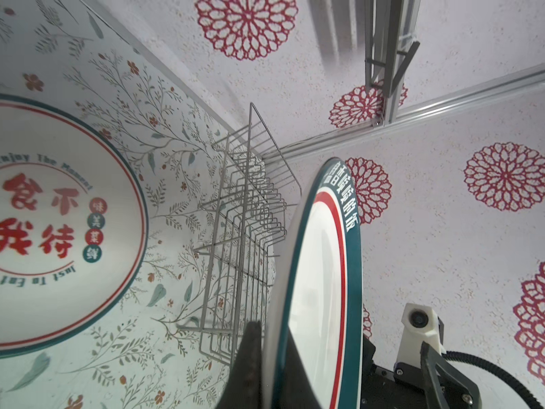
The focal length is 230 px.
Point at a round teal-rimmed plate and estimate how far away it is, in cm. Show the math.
Position in the image: (53, 210)
Edges: (53, 107), (53, 344)
Span in the image = 344 - 107 = 237 px
Physical span: about 21.5 cm
Distance = focal length * physical span / span in the image = 230 * 21.5 / 237 = 20.9 cm
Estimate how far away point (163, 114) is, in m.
0.390
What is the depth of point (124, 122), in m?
0.319
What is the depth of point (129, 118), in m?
0.327
